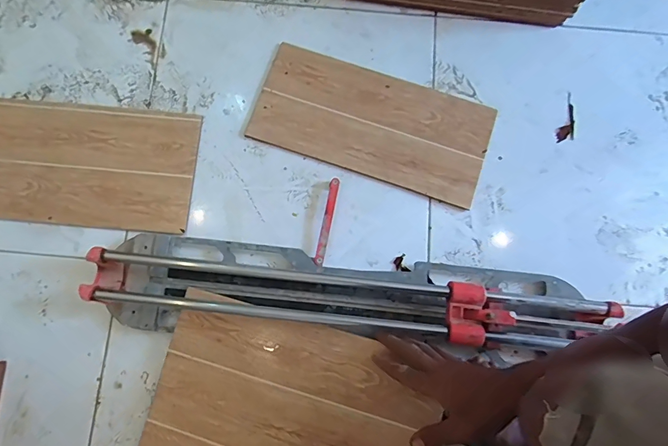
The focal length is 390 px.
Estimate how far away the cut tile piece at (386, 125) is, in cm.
66.8
